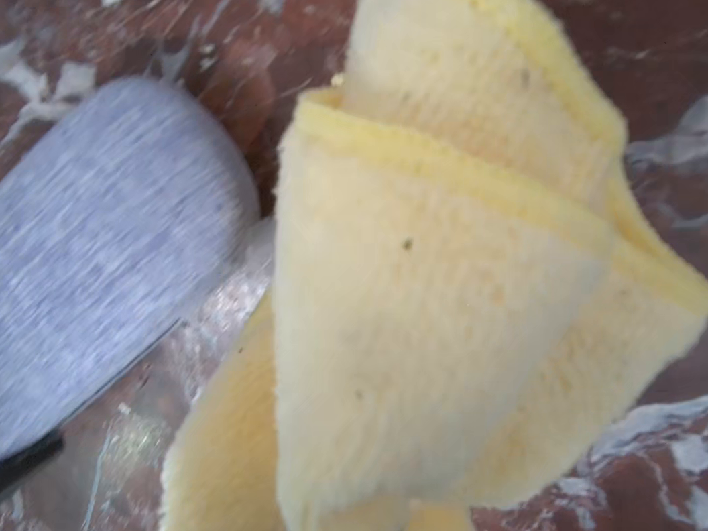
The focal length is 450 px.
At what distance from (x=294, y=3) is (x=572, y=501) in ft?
0.575

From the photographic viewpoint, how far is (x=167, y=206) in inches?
4.57

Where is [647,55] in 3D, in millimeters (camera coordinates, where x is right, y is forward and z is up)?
(73, 111, 49)

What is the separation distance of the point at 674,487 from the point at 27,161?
21.8cm

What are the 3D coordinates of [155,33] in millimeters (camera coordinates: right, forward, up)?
(-60, 131, 65)

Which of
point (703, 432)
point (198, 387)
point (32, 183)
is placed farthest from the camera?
point (198, 387)

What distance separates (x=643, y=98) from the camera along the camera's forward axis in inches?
4.52

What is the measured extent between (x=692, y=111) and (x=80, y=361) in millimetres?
177

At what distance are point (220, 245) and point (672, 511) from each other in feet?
0.549

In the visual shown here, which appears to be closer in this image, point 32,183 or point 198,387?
point 32,183

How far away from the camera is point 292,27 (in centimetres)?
12.4

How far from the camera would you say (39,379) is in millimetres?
133

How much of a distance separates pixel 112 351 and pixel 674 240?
0.160 m

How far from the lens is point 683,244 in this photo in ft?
0.413

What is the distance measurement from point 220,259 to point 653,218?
118mm

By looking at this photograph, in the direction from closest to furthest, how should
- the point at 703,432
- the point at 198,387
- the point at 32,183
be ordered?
the point at 32,183 → the point at 703,432 → the point at 198,387

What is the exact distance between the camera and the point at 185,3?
0.415ft

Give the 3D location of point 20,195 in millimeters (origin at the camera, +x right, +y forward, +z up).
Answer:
(-92, 122, 18)

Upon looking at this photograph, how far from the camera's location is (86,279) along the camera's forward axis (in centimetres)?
12.1

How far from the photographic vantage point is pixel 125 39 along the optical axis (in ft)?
0.437

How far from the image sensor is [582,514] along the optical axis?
0.164m
